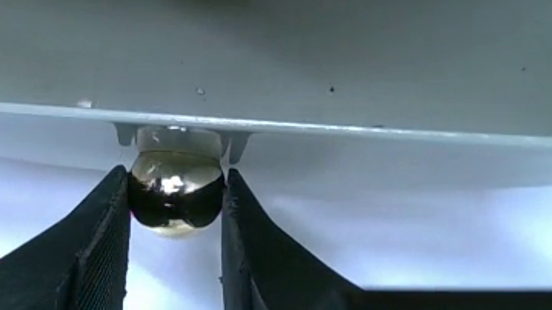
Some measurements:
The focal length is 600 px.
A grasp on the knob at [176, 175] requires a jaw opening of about 2.0 cm.
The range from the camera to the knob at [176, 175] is 12.8 cm.
